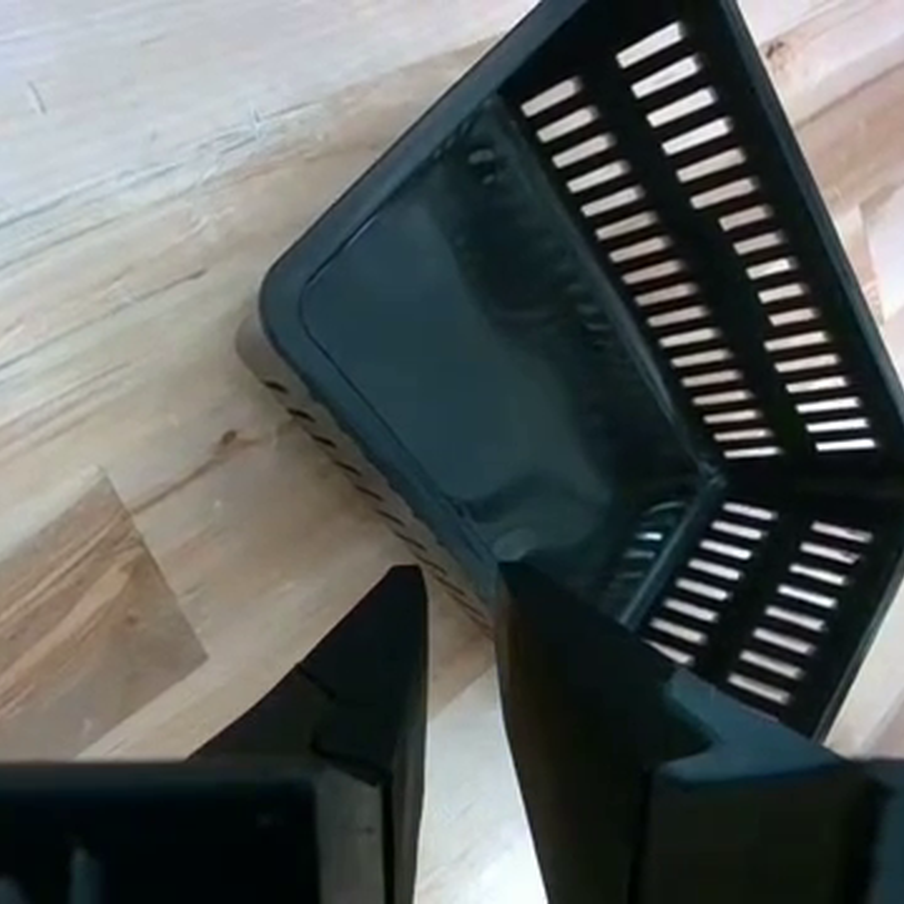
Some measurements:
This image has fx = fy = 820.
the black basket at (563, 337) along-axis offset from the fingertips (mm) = 102
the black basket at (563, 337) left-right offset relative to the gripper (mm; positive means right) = 33
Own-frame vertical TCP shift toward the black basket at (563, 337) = up
